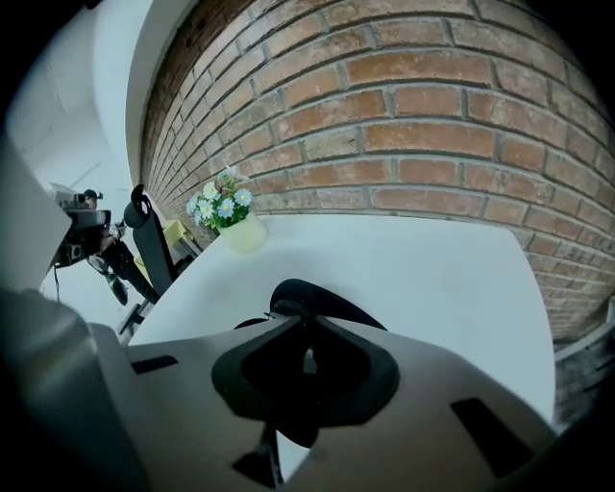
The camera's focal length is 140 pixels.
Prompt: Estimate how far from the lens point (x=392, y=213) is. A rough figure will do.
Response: 287 millimetres

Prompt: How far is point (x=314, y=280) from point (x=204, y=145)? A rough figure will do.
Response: 566 millimetres

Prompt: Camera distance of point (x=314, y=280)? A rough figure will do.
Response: 234 millimetres

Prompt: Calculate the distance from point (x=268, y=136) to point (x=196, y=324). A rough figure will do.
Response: 427 millimetres

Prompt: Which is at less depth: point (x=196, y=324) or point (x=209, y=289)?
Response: point (x=196, y=324)

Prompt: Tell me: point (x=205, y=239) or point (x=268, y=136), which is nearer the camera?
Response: point (x=268, y=136)

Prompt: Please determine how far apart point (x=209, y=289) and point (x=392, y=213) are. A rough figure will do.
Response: 436 millimetres

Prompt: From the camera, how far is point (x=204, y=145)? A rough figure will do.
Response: 380 millimetres

